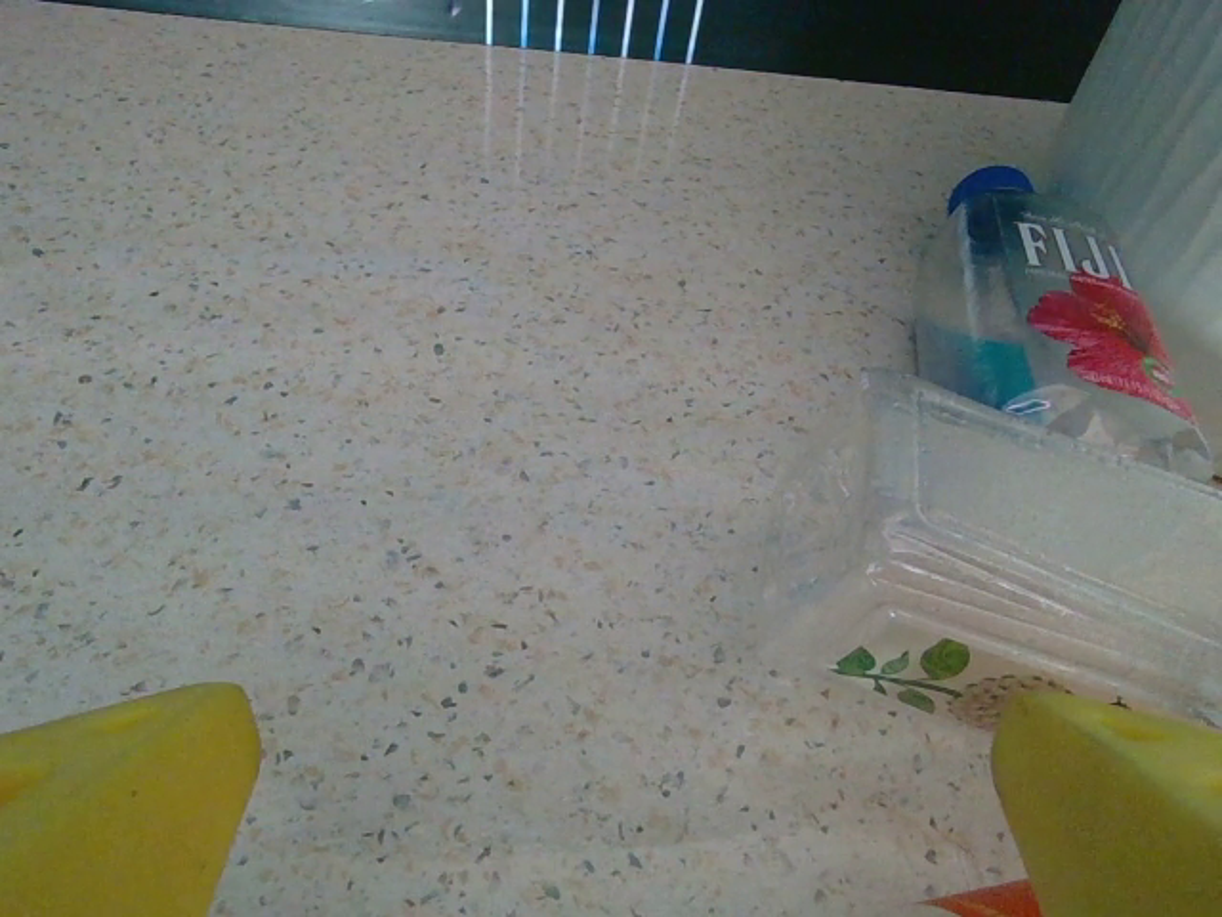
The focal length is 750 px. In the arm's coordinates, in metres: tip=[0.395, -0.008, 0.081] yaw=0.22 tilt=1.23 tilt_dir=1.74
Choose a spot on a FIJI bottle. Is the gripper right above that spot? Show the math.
FIJI bottle: pixel (1043, 323)
Spot straight below the gripper: (567, 874)
Error right in the picture: about 0.114 m
Error up in the picture: about 0.122 m
Picture right, in the arm's axes = (cos(yaw), sin(yaw)) = (cos(0.22), sin(0.22)) = (0.976, 0.218)
Picture up, in the arm's axes = (-sin(yaw), cos(yaw)) = (-0.218, 0.976)
Move = error right * picture right + error up * picture up = 0.114 * (0.976, 0.218) + 0.122 * (-0.218, 0.976) = (0.085, 0.144) m
Goal = tip + move = (0.395, -0.008) + (0.085, 0.144) = (0.480, 0.136) m
Length of the move = sqrt(0.085^2 + 0.144^2) = 0.167 m
Lined up (within 0.02 m)? 0.167 >= 0.02, so no
